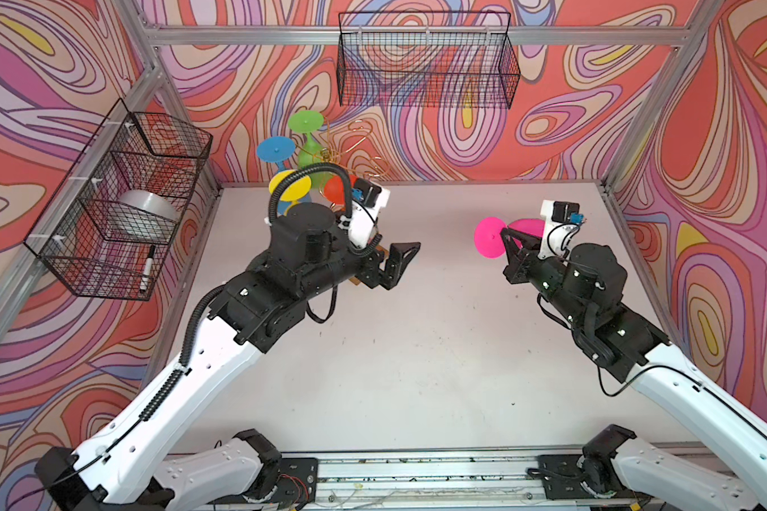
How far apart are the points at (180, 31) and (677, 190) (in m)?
1.21
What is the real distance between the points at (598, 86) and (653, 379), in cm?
80.4
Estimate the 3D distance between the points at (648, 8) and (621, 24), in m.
0.06
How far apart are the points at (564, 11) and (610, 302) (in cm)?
68.7
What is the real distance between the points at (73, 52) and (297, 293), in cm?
64.3
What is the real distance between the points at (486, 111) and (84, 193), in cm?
90.5
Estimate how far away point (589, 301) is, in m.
0.56
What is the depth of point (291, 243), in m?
0.45
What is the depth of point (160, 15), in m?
0.90
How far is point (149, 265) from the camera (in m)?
0.74
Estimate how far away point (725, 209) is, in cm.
83.8
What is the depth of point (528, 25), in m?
0.94
